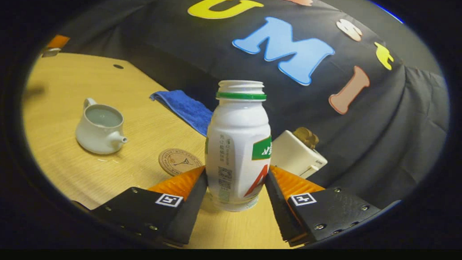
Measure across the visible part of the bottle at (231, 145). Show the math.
True size ~ 5.3 cm
Opposite edges: (205, 145), (271, 145)
Size in pixels = 271 - 205 = 66 px
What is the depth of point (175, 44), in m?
0.490
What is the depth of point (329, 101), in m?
0.477
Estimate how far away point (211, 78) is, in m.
0.515
